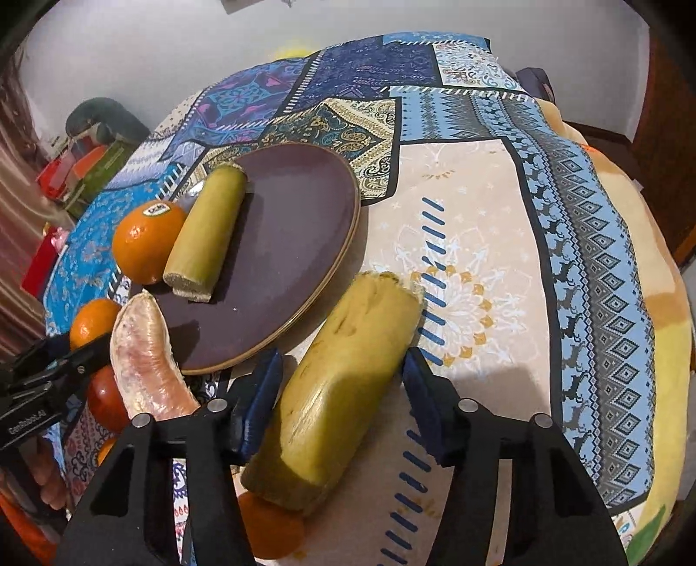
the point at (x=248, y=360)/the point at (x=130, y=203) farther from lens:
the point at (x=130, y=203)
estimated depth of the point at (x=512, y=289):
11.9 cm
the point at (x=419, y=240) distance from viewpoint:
14.6 cm
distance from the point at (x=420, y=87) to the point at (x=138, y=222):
32.5 cm
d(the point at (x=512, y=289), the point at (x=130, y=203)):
41.7 cm
